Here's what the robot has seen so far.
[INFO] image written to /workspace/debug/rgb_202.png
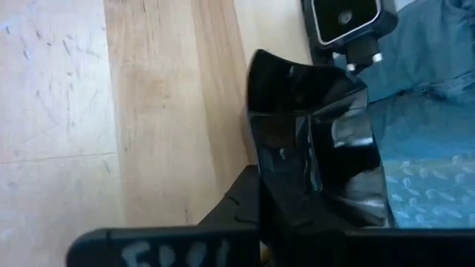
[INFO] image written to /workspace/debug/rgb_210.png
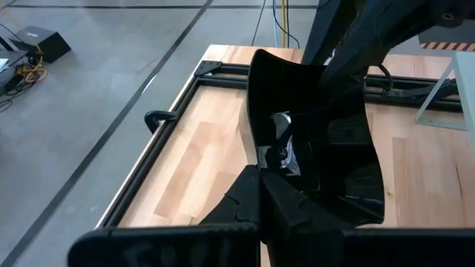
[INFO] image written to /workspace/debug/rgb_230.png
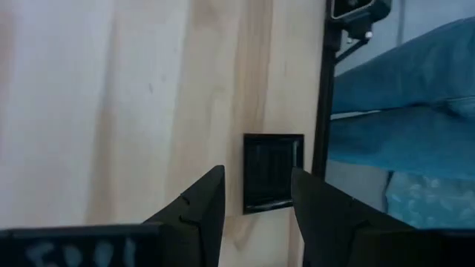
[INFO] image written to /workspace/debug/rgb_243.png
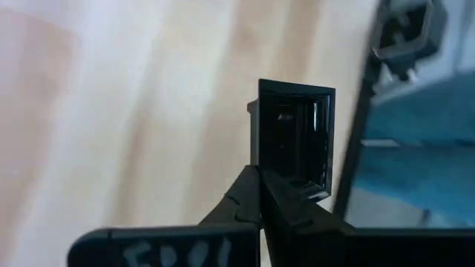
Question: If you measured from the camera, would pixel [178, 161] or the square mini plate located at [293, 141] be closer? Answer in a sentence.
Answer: The nearer to the camera, of pixel [178, 161] and the square mini plate located at [293, 141], is the square mini plate located at [293, 141].

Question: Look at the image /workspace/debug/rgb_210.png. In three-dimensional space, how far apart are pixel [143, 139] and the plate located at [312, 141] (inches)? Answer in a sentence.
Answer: The segment joining pixel [143, 139] and the plate located at [312, 141] has a length of 68.3 in.

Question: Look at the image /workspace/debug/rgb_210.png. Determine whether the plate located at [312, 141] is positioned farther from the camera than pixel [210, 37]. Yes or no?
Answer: no

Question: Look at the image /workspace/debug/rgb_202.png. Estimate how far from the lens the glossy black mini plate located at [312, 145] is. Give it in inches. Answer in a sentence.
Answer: From where the picture was taken, the glossy black mini plate located at [312, 145] is about 5.9 in away.

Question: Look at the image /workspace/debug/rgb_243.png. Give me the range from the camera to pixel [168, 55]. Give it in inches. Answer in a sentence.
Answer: The distance between the lens and pixel [168, 55] is 6.5 in.

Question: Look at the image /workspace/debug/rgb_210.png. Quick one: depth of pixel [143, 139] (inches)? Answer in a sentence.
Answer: Along the camera's viewing axis, pixel [143, 139] is 67.8 in out.

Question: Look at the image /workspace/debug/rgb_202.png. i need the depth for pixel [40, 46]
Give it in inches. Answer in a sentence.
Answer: The camera's distance to pixel [40, 46] comes out to 3.6 in.

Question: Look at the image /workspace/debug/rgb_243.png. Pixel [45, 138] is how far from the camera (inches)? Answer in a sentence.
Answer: Looking through the camera, pixel [45, 138] is about 5.5 in away.

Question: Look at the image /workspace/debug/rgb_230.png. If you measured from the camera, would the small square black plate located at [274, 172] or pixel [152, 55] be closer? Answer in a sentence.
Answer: Of the small square black plate located at [274, 172] and pixel [152, 55], the lower depth value goes to pixel [152, 55].

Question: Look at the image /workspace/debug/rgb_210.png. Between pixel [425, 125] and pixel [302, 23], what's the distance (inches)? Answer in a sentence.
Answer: The distance from pixel [425, 125] to pixel [302, 23] is 87.5 in.

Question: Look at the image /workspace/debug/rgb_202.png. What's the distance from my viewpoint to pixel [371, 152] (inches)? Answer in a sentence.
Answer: From the lens, pixel [371, 152] is about 5.6 in away.

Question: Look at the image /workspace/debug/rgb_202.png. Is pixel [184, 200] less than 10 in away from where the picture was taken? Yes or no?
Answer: yes

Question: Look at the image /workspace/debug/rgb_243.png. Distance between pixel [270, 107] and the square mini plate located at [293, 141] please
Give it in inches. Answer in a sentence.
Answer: Pixel [270, 107] and the square mini plate located at [293, 141] sit about 0.9 in from each other.

